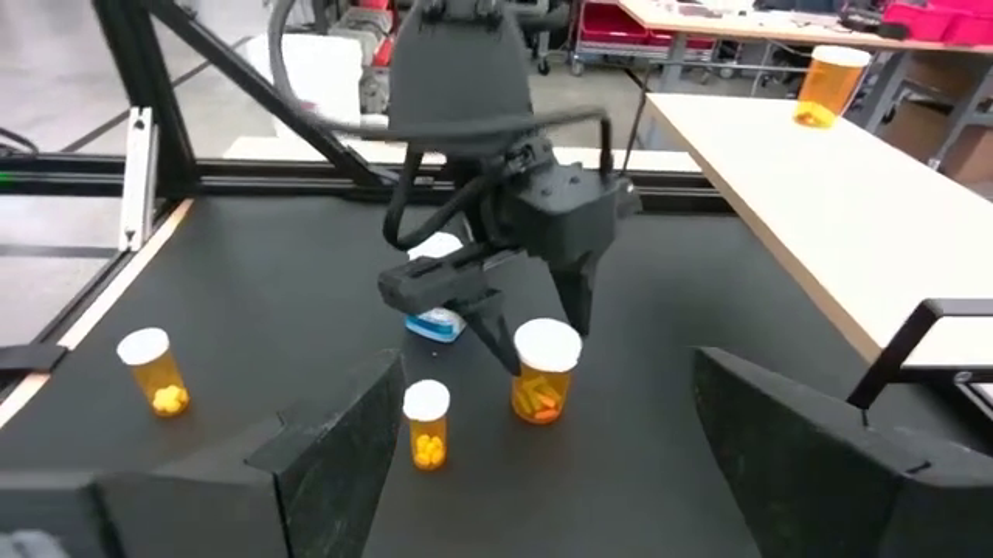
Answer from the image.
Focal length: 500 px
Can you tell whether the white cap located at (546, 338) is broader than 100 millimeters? no
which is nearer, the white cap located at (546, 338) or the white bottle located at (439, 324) the white cap
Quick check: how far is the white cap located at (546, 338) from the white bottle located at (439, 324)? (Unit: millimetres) about 107 millimeters
